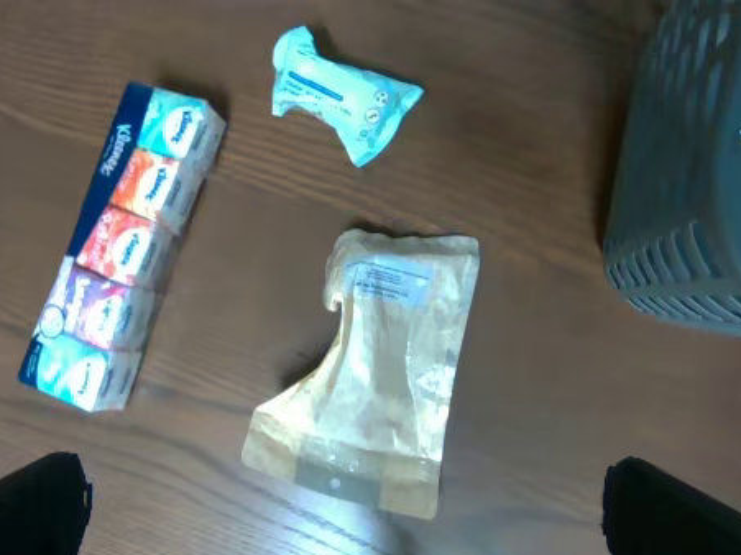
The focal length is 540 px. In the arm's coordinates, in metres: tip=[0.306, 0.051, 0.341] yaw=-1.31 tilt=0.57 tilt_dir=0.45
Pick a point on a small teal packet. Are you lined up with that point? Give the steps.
Small teal packet: pixel (344, 96)
Spot straight below the gripper: (390, 382)
Error right in the image ≈ -0.038 m
Error up in the image ≈ 0.227 m
Image right, in the arm's axes = (cos(yaw), sin(yaw)) = (cos(-1.31), sin(-1.31)) = (0.258, -0.966)
Image up, in the arm's axes = (-sin(yaw), cos(yaw)) = (0.966, 0.258)
Move = error right × image right + error up × image up = -0.038 × (0.258, -0.966) + 0.227 × (0.966, 0.258) = (0.209, 0.095) m
New position = tip + move = (0.306, 0.051) + (0.209, 0.095) = (0.515, 0.146) m
Length of the move = √(0.209² + 0.095²) = 0.230 m
Lined up (within 0.02 m)? 0.230 ≥ 0.02, so no
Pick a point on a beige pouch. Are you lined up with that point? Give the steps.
Beige pouch: pixel (373, 370)
Spot straight below the gripper: (390, 382)
Error right in the image ≈ -0.013 m
Error up in the image ≈ 0.010 m
Image right, in the arm's axes = (cos(yaw), sin(yaw)) = (cos(-1.31), sin(-1.31)) = (0.258, -0.966)
Image up, in the arm's axes = (-sin(yaw), cos(yaw)) = (0.966, 0.258)
Move = error right × image right + error up × image up = -0.013 × (0.258, -0.966) + 0.010 × (0.966, 0.258) = (0.006, 0.015) m
New position = tip + move = (0.306, 0.051) + (0.006, 0.015) = (0.312, 0.066) m
Length of the move = √(0.006² + 0.015²) = 0.016 m
Lined up (within 0.02 m)? 0.016 < 0.02, so yes
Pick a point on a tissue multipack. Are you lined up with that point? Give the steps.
Tissue multipack: pixel (127, 247)
Spot straight below the gripper: (390, 382)
Error right in the image ≈ -0.208 m
Error up in the image ≈ 0.103 m
Image right, in the arm's axes = (cos(yaw), sin(yaw)) = (cos(-1.31), sin(-1.31)) = (0.258, -0.966)
Image up, in the arm's axes = (-sin(yaw), cos(yaw)) = (0.966, 0.258)
Move = error right × image right + error up × image up = -0.208 × (0.258, -0.966) + 0.103 × (0.966, 0.258) = (0.046, 0.228) m
New position = tip + move = (0.306, 0.051) + (0.046, 0.228) = (0.352, 0.279) m
Length of the move = √(0.046² + 0.228²) = 0.233 m
Lined up (within 0.02 m)? 0.233 ≥ 0.02, so no
